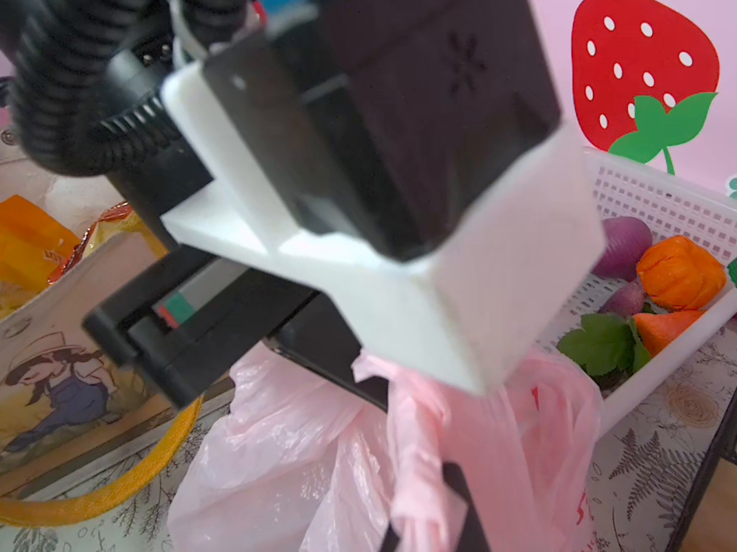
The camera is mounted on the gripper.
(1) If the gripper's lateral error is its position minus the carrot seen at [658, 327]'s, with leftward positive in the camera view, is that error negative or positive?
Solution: positive
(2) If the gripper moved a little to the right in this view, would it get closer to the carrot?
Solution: yes
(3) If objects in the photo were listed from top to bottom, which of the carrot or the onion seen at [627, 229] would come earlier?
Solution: the onion
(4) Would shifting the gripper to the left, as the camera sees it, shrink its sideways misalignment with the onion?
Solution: no
